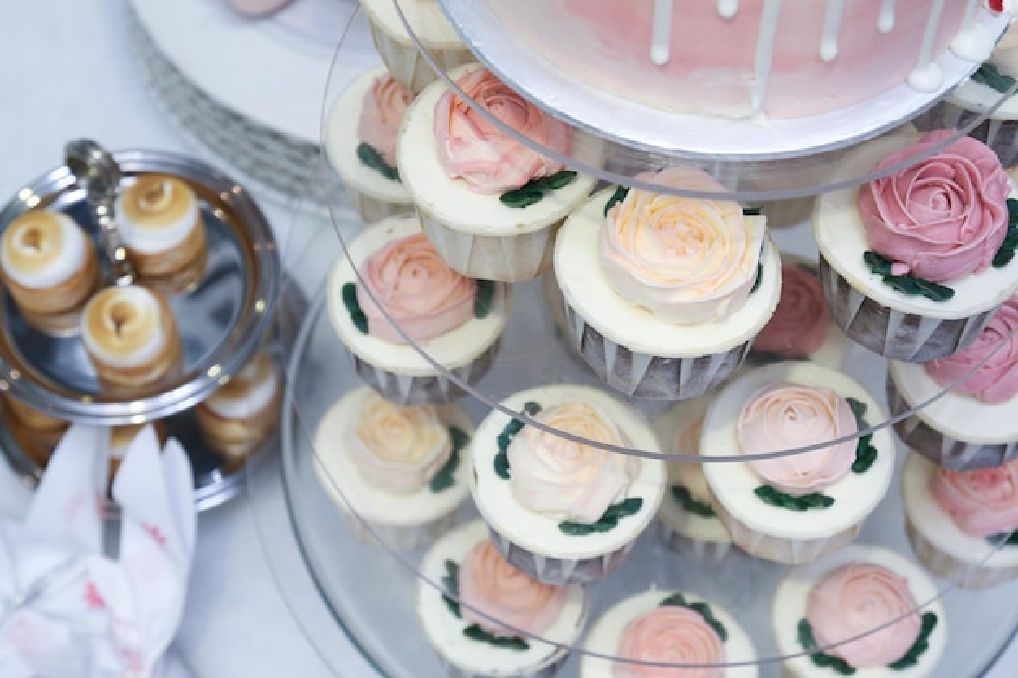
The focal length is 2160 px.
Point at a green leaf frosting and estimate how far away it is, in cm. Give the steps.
Position in the image: (906, 280)
Endpoints: (862, 257), (948, 298)
Apparent size = sqrt((948 - 862)^2 + (298 - 257)^2) = 95 px
Actual size ≈ 3.1 cm
Depth = focal length * actual size / apparent size = 2160 * 3.1 / 95 = 70.5 cm
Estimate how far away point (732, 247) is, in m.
0.682
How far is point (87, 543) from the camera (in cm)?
90.5
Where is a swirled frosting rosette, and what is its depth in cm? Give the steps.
Position in the image: (680, 249)
Endpoints: (607, 213), (752, 286)
Apparent size = sqrt((752 - 607)^2 + (286 - 213)^2) = 162 px
Actual size ≈ 5.1 cm
Depth = focal length * actual size / apparent size = 2160 * 5.1 / 162 = 68.0 cm
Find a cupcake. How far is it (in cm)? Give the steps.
Position in the image: (665, 285)
Endpoints: (652, 174), (678, 399)
Apparent size = sqrt((678 - 652)^2 + (399 - 174)^2) = 226 px
Actual size ≈ 7.2 cm
Depth = focal length * actual size / apparent size = 2160 * 7.2 / 226 = 68.8 cm
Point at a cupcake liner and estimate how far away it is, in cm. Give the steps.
Position in the image: (895, 324)
Endpoints: (825, 296), (966, 345)
Apparent size = sqrt((966 - 825)^2 + (345 - 296)^2) = 149 px
Actual size ≈ 5.0 cm
Depth = focal length * actual size / apparent size = 2160 * 5.0 / 149 = 72.5 cm
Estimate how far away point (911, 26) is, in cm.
64.0
